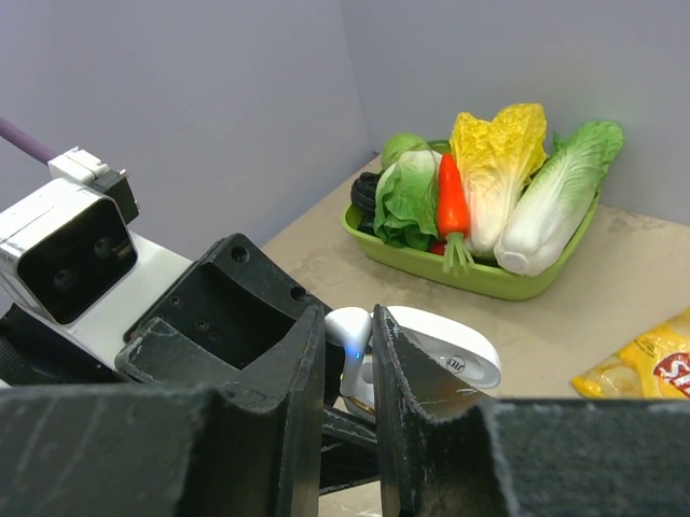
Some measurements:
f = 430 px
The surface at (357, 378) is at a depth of fourteen centimetres.
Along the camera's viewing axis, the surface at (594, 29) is fifty-five centimetres out.
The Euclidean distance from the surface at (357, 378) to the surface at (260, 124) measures seventy-one centimetres.
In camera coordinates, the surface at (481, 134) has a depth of fifty-six centimetres.
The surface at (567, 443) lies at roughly three centimetres from the camera.
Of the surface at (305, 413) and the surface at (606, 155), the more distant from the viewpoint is the surface at (606, 155).
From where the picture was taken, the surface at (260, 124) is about seventy-seven centimetres away.
